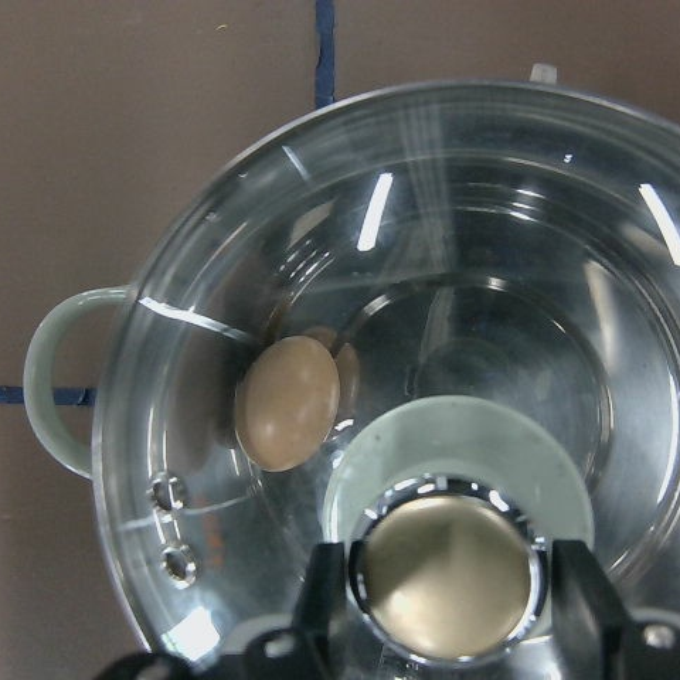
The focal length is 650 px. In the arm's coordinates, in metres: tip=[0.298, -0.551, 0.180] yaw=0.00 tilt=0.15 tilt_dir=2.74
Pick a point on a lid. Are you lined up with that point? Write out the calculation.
Lid: at (531, 251)
Going straight down, the gripper lands at: (448, 581)
Error right in the image: about 0.028 m
Error up in the image: about 0.090 m
Image right, in the arm's axes = (cos(yaw), sin(yaw)) = (cos(0.00), sin(0.00)) = (1.000, 0.000)
Image up, in the arm's axes = (-sin(yaw), cos(yaw)) = (0.000, 1.000)
Move = error right * image right + error up * image up = 0.028 * (1.000, 0.000) + 0.090 * (0.000, 1.000) = (0.028, 0.090) m
Target = tip + move = (0.298, -0.551) + (0.028, 0.090) = (0.326, -0.461) m
Length of the move = sqrt(0.028^2 + 0.090^2) = 0.094 m
Lined up (within 0.02 m)? 0.094 >= 0.02, so no
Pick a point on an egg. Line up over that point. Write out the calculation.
Egg: at (286, 400)
Going straight down, the gripper lands at: (448, 581)
Error right in the image: about -0.072 m
Error up in the image: about 0.031 m
Image right, in the arm's axes = (cos(yaw), sin(yaw)) = (cos(0.00), sin(0.00)) = (1.000, 0.000)
Image up, in the arm's axes = (-sin(yaw), cos(yaw)) = (0.000, 1.000)
Move = error right * image right + error up * image up = -0.072 * (1.000, 0.000) + 0.031 * (0.000, 1.000) = (-0.072, 0.031) m
Target = tip + move = (0.298, -0.551) + (-0.072, 0.031) = (0.226, -0.520) m
Length of the move = sqrt((-0.072)^2 + 0.031^2) = 0.078 m
Lined up before the move (within 0.02 m)? 0.078 >= 0.02, so no
